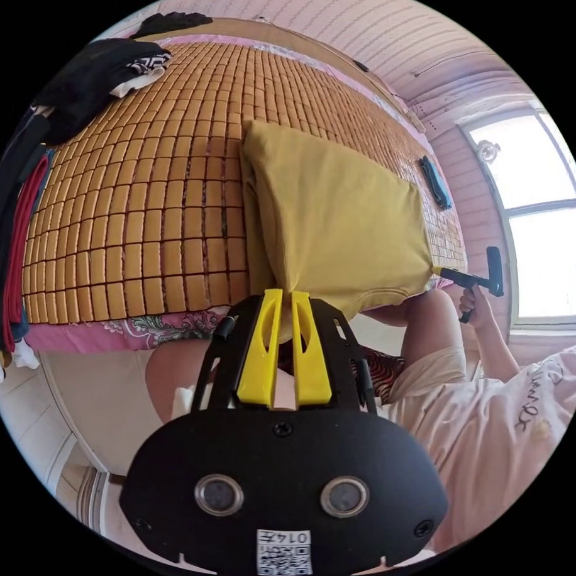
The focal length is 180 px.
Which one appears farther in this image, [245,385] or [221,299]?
[221,299]

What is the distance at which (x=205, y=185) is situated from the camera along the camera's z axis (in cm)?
17.9

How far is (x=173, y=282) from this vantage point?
0.537ft

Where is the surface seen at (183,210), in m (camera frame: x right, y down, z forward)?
(-0.118, -0.087, 0.169)

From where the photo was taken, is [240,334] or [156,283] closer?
[240,334]

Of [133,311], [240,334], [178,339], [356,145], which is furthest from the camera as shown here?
[356,145]

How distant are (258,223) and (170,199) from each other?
0.109 meters

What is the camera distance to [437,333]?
1.178 feet

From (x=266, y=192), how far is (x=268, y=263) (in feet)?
0.264

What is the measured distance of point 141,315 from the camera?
14.9 cm

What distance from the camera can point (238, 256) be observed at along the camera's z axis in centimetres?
19.4

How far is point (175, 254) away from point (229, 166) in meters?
0.132

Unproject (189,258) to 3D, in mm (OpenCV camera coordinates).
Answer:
(-105, -32, 171)

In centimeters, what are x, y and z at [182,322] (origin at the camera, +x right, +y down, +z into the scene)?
(-11.7, 3.8, 17.5)

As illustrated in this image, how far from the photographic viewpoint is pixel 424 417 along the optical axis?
0.211m

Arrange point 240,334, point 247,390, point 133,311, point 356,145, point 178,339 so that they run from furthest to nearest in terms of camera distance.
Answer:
1. point 356,145
2. point 178,339
3. point 133,311
4. point 240,334
5. point 247,390

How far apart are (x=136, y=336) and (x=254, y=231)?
185 millimetres

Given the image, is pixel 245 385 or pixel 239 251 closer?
pixel 245 385

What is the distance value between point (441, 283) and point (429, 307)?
18.7 cm

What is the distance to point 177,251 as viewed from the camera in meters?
0.166

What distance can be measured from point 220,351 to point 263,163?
196 mm

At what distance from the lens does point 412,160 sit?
0.500 meters

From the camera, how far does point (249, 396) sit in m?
0.059
